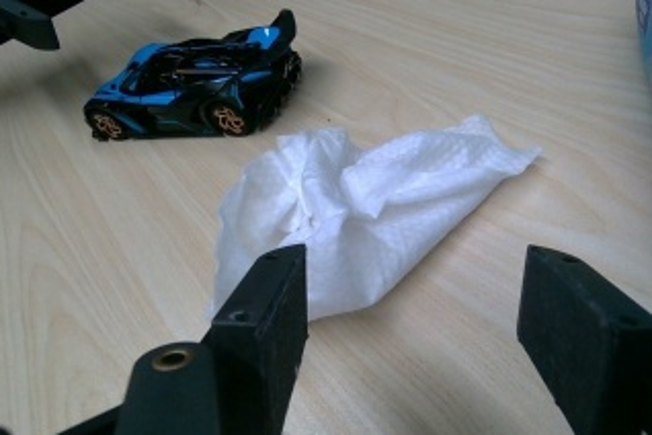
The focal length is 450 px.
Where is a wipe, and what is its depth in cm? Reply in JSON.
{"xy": [370, 206], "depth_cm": 16.3}
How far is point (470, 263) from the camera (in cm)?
15.4
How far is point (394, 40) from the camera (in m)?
0.261
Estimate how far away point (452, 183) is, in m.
0.164
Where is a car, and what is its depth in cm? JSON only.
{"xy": [197, 87], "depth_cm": 23.4}
